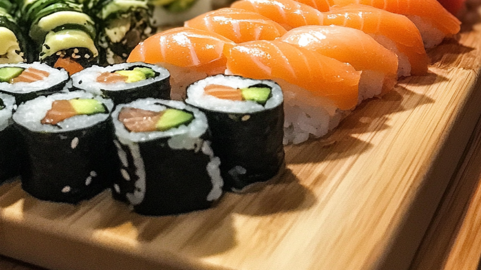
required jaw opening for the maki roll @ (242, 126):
3 centimeters.
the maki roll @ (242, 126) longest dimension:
5 centimeters.
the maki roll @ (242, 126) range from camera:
44 centimeters.
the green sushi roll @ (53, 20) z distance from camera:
53 centimeters.
